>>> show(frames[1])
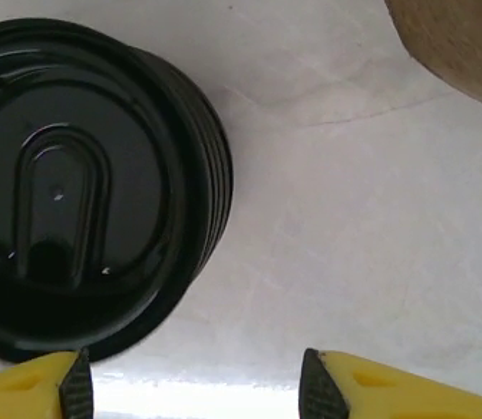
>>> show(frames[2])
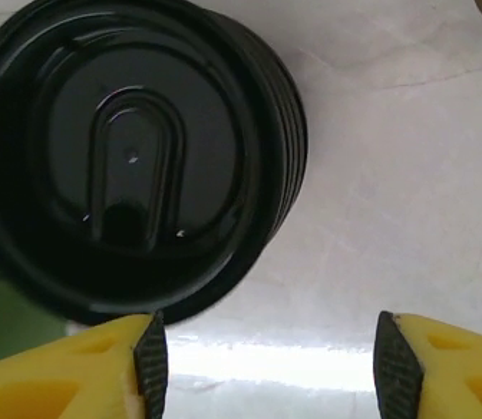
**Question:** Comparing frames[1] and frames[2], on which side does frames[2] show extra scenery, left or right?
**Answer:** left

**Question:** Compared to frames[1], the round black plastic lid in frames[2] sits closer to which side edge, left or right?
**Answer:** right

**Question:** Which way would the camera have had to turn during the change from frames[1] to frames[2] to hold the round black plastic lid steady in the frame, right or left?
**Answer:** right

